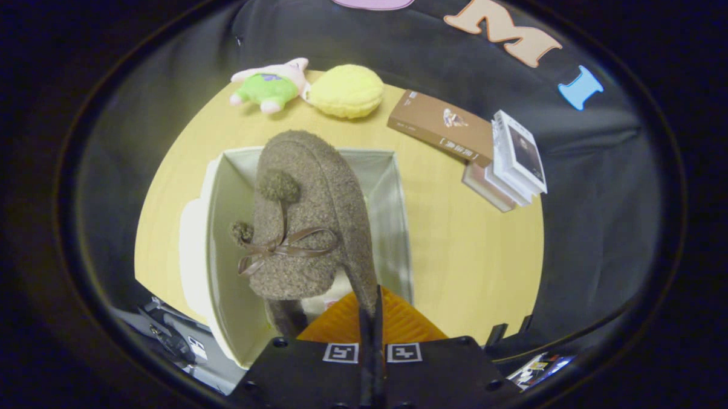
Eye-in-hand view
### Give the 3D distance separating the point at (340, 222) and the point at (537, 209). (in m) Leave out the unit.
0.695

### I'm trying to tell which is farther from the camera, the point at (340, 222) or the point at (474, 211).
point at (474, 211)

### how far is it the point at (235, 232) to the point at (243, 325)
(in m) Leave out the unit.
0.190

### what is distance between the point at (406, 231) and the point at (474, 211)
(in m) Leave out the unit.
0.318

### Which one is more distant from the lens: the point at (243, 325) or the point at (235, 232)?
point at (243, 325)

